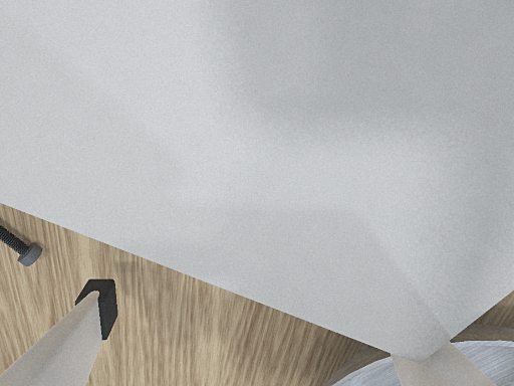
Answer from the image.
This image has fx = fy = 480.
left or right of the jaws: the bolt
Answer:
left
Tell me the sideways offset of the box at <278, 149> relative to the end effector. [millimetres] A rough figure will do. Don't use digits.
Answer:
right by seven millimetres
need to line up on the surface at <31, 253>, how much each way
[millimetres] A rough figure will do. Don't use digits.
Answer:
left by eighty-five millimetres, then up by fourteen millimetres
